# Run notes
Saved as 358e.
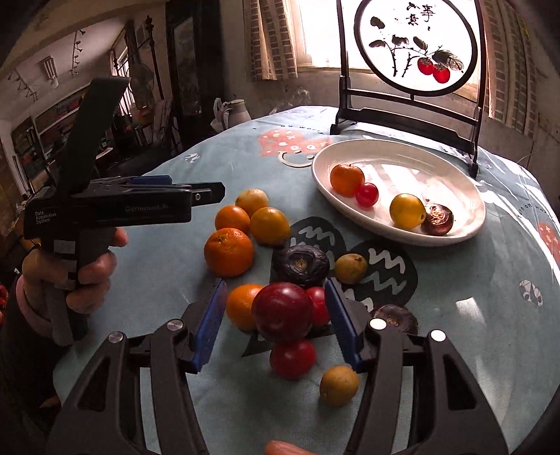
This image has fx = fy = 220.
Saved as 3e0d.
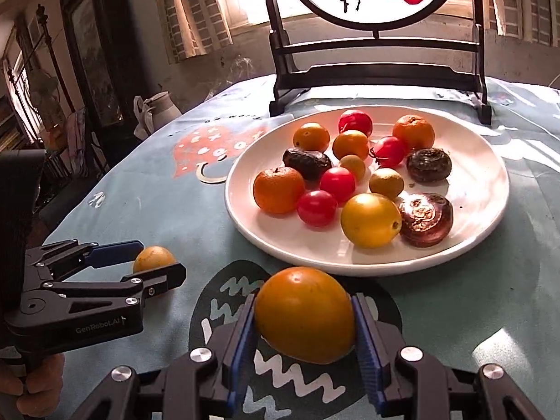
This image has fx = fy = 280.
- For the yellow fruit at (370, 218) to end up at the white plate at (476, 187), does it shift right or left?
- right
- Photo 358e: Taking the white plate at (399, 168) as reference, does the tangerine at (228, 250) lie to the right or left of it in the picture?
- left
